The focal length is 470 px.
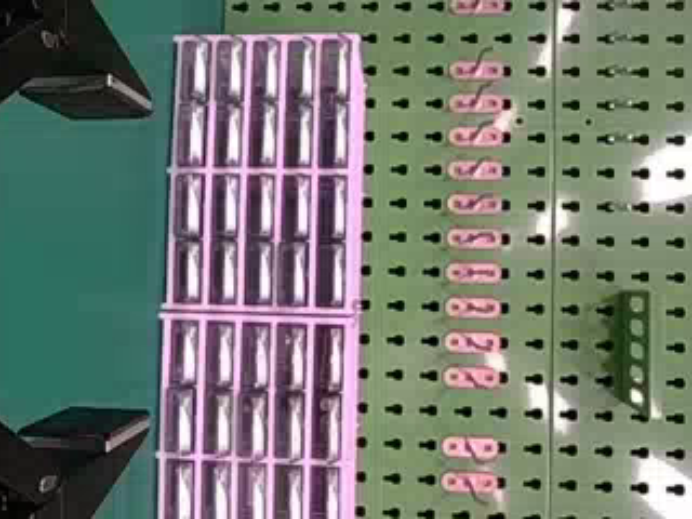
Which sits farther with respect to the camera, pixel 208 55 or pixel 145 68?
pixel 208 55

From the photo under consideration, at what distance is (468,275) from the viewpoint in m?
0.668

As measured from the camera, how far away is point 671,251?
642 millimetres

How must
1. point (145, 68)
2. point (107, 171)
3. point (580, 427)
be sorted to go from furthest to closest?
point (580, 427), point (145, 68), point (107, 171)

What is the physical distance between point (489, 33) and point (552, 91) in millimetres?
127

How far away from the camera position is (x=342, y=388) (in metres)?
0.522

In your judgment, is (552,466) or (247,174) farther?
(552,466)

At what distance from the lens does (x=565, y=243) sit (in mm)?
675

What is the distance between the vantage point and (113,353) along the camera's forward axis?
47.2 cm

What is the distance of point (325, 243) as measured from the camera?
540 millimetres

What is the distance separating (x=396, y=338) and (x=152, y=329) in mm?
346

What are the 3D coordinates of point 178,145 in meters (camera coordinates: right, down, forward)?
(-0.195, -0.132, 0.554)

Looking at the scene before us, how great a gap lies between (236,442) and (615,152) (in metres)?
0.640

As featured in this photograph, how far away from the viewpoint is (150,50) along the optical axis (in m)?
0.514

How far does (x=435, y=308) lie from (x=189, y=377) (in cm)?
35.8

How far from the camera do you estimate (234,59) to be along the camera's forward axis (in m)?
0.548

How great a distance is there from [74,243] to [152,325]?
0.160 meters

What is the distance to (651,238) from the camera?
0.645 meters

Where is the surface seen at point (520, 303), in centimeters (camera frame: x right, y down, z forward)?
(25.0, 6.4, 65.9)

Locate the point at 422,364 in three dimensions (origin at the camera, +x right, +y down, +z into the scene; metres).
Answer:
(0.111, 0.151, 0.668)

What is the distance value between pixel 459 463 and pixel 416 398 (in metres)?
0.110

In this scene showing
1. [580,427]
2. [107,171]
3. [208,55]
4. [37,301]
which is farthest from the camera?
[580,427]

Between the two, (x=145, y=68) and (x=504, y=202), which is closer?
(x=145, y=68)
